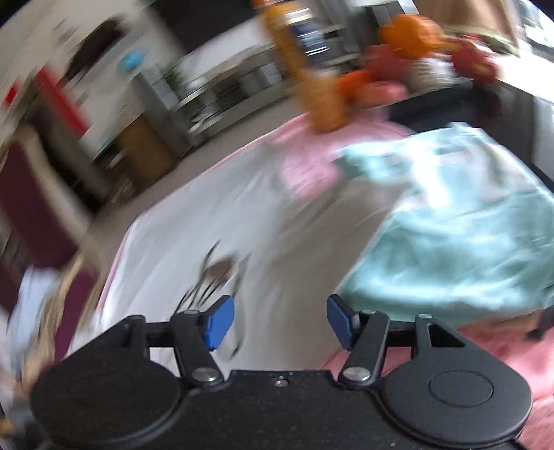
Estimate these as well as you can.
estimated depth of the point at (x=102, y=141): 2.11 m
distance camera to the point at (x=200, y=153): 2.08 m
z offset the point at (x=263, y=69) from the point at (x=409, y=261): 1.62 m
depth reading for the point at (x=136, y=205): 2.10 m
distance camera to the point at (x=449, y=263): 0.16 m
